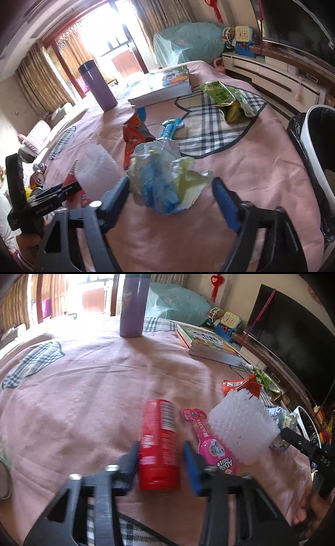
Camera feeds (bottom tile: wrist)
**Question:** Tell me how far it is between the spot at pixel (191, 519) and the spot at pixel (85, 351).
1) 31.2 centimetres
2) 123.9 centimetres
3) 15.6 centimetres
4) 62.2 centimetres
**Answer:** 1)

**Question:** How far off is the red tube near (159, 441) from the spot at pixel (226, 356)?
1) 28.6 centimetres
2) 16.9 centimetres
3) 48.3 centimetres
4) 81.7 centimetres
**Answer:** 1)

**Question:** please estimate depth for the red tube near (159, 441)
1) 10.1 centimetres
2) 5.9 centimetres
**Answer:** 1)

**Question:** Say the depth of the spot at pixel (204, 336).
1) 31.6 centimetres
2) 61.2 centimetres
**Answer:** 1)

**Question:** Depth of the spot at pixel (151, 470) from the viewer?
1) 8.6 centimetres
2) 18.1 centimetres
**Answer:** 1)

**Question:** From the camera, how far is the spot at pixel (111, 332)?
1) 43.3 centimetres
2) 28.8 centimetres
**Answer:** 2)

